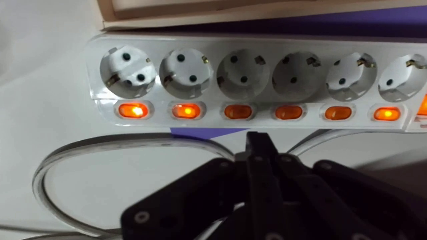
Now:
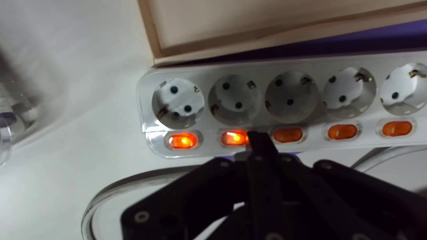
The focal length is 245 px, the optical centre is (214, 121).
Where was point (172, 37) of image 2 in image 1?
[128, 0]
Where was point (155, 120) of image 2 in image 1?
[104, 88]
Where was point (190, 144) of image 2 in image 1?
[141, 114]
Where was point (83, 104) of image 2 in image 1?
[29, 62]
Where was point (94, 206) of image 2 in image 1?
[44, 166]
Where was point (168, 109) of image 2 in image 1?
[120, 76]
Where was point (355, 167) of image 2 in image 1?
[300, 144]
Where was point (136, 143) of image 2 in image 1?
[89, 107]
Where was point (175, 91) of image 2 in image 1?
[128, 58]
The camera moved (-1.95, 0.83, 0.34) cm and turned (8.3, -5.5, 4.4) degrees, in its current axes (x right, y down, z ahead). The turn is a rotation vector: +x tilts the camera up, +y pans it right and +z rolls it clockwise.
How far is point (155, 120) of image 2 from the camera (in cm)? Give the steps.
Match in image 1: (104, 88)
Lens distortion: small
With the camera's turn undone = (104, 88) rotated by (-8.3, 5.5, -4.4) degrees = (131, 132)
Parallax in x = 131 - 155 = -24 px
Pixels from centre = 131 - 214 = -83 px
Depth = (focal length * move right - pixels from centre * move ahead) / parallax = (245 * (-1.95) - (-83) * 0.34) / (-24) = (-477.75 - (-28.22)) / (-24) = -449.53 / (-24) = 18.7 cm
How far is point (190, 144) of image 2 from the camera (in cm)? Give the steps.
Match in image 1: (141, 114)
Lens distortion: small
With the camera's turn undone = (141, 114) rotated by (-8.3, 5.5, -4.4) degrees = (167, 154)
Parallax in x = 167 - 190 = -23 px
Pixels from centre = 167 - 214 = -47 px
Depth = (focal length * move right - pixels from centre * move ahead) / parallax = (245 * (-1.95) - (-47) * 0.34) / (-23) = (-477.75 - (-15.98)) / (-23) = -461.77 / (-23) = 20.1 cm
